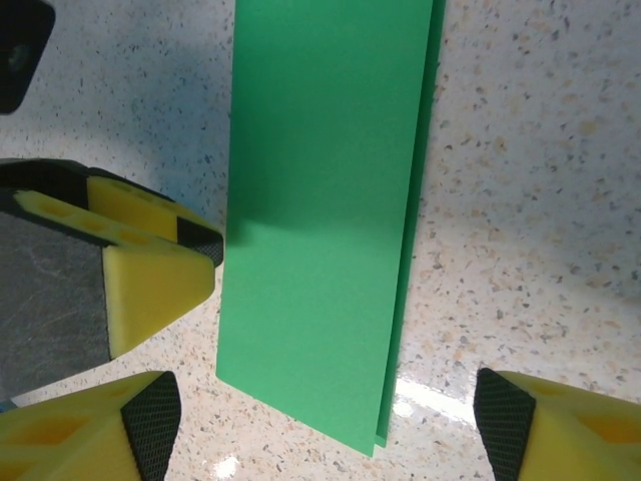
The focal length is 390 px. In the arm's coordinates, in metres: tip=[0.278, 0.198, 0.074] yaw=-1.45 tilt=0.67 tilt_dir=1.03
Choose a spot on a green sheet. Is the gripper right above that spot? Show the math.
Green sheet: at (331, 109)
Spot straight below the gripper: (420, 325)
Gap right in the image: about -0.037 m
Gap up in the image: about 0.086 m
Image right, in the arm's axes = (cos(yaw), sin(yaw)) = (cos(-1.45), sin(-1.45)) = (0.121, -0.993)
Image up, in the arm's axes = (-sin(yaw), cos(yaw)) = (0.993, 0.121)
Move = gap right * image right + gap up * image up = -0.037 * (0.121, -0.993) + 0.086 * (0.993, 0.121) = (0.081, 0.047) m
New position = tip + move = (0.278, 0.198) + (0.081, 0.047) = (0.359, 0.245) m
Length of the move = sqrt(0.081^2 + 0.047^2) = 0.094 m
Lined up (within 0.02 m)? 0.094 >= 0.02, so no
